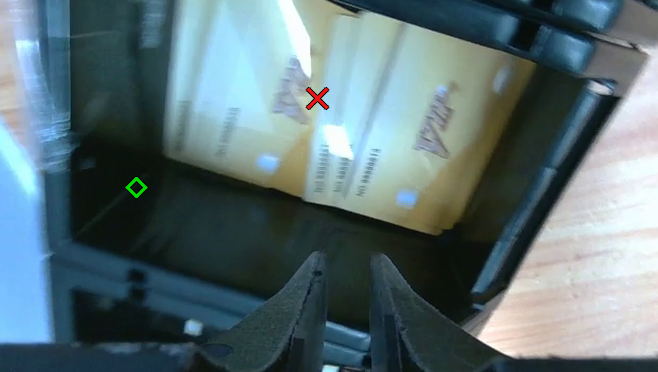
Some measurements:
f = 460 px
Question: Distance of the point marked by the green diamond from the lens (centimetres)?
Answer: 19.8 cm

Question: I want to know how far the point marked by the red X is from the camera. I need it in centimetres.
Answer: 19.7 cm

